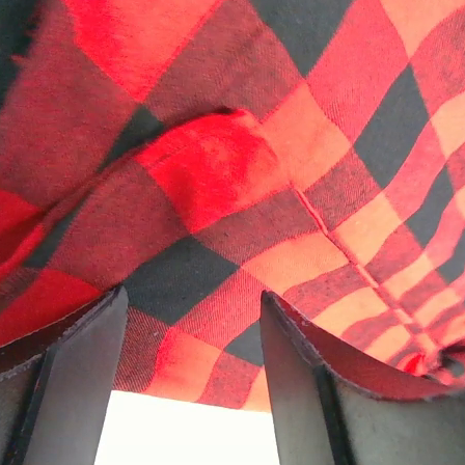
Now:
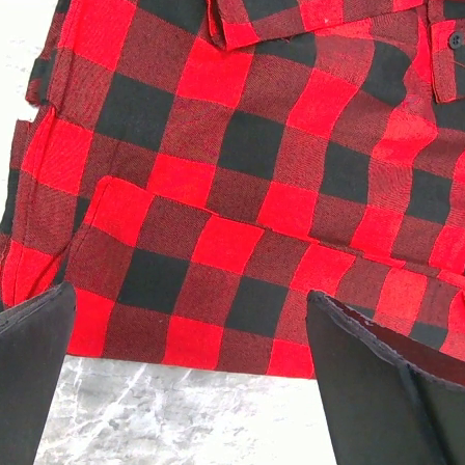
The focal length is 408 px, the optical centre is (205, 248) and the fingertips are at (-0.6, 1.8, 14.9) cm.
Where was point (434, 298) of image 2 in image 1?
[401, 352]
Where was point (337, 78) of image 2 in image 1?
out of view
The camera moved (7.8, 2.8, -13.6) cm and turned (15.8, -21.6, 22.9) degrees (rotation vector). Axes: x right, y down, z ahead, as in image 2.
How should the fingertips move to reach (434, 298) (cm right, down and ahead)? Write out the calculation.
Match in image 1: (401, 352)
Lens distortion: small
Corrected for the turn = (401, 352) rotated by (-15.8, 21.6, -22.9) degrees = (757, 375)
Parallax in x = 757 − 434 = 323 px
Pixels from centre = 757 − 205 = 552 px
Depth = (focal length × move right − pixels from centre × move ahead) ÷ parallax = (408 × 7.8 − 552 × (-13.6)) ÷ 323 = (3182.4 − (-7507.2)) ÷ 323 = 10689.6 ÷ 323 = 33.1 cm
Right of the camera ≈ 18.8 cm
Down from the camera ≈ 4.1 cm
From the fingertips = (right, down, depth) − fingertips = (18.8, 4.1, 33.1) − (-0.6, 1.8, 14.9) = (19.4, 2.3, 18.2) cm
Is that point where the fingertips would close? no
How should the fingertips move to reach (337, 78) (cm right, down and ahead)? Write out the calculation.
Match in image 1: out of view, so can't triangulate
Estimated depth ≈ 26.8 cm
Right of the camera ≈ 8.8 cm
Down from the camera ≈ -11.3 cm
From the fingertips = (right, down, depth) − fingertips = (8.8, -11.3, 26.8) − (-0.6, 1.8, 14.9) = (9.4, -13.1, 11.9) cm
Is that point where the fingertips would close? no
